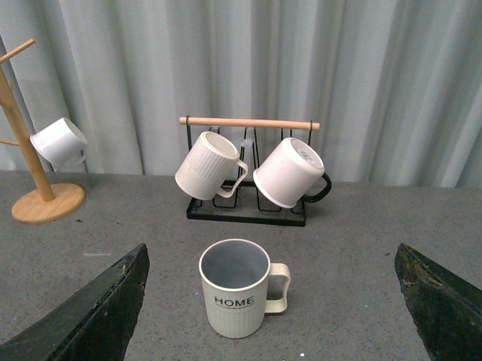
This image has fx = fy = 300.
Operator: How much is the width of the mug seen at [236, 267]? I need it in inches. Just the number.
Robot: 4.1
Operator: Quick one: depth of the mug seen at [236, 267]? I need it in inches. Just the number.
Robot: 16.0
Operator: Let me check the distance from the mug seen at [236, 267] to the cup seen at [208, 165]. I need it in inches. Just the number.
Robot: 6.8
